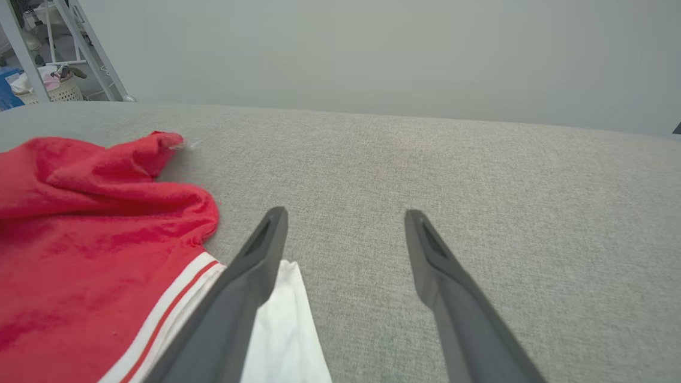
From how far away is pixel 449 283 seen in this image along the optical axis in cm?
7.7

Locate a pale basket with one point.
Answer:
[54, 88]

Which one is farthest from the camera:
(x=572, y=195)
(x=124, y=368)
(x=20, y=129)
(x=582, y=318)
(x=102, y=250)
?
(x=20, y=129)

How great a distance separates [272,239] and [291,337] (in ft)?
0.287

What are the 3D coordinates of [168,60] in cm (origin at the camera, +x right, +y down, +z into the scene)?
(-38.0, -28.8, 63.2)

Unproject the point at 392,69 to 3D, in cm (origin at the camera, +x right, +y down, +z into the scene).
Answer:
(9.0, -21.2, 51.4)

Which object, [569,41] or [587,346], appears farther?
[569,41]

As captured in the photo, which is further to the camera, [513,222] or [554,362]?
[513,222]

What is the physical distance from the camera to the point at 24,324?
154 mm

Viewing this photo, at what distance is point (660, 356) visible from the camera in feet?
0.469

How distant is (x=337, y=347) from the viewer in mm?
155

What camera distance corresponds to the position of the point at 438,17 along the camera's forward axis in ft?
1.451

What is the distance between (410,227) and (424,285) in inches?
0.82

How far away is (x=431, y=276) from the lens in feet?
0.267

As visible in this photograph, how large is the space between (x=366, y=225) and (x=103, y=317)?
0.168 metres

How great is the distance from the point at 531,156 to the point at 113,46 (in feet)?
2.790

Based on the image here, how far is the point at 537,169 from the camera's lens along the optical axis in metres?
0.261

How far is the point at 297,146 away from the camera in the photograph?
30.0 centimetres
